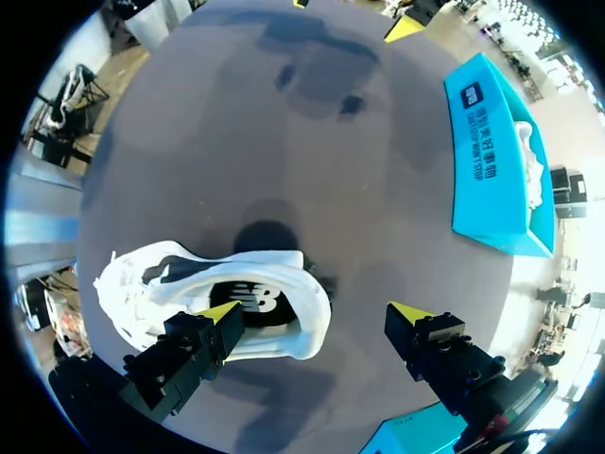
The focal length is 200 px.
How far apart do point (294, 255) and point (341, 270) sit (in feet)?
0.209

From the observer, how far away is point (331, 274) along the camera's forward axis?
23.4cm

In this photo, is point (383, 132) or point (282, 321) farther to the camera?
point (383, 132)

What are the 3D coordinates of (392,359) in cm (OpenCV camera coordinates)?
(12.3, 20.3, 25.3)

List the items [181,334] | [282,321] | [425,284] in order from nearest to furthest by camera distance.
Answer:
[181,334], [282,321], [425,284]

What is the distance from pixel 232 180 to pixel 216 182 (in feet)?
0.062

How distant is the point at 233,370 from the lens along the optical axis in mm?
208

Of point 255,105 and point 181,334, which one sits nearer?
point 181,334

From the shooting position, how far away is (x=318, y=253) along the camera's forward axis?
0.231m

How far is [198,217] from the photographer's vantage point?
0.204 metres

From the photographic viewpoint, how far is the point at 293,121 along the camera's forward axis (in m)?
0.226

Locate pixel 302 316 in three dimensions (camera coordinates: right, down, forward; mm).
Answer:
(-9, 58, 129)

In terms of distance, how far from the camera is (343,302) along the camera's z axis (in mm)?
237

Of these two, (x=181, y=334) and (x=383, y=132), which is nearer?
(x=181, y=334)

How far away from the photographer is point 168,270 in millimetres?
140

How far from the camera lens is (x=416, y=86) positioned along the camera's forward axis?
269 millimetres

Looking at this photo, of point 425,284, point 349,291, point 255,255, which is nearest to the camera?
point 255,255

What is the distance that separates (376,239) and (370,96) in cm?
21.9

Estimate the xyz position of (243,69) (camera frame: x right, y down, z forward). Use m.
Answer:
(-0.109, -0.246, 0.211)

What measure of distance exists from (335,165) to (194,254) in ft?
0.664

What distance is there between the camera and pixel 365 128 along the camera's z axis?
24.5 cm

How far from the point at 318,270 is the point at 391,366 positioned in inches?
8.35
